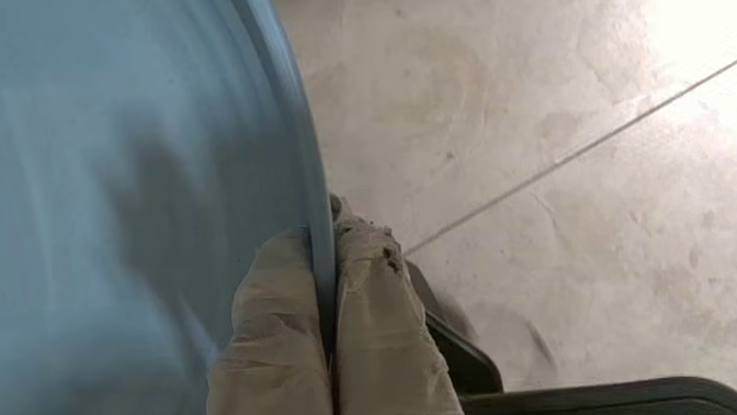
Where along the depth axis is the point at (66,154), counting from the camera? 16.4 cm
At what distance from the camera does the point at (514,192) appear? 67.0 cm
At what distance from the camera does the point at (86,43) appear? 15.5 cm
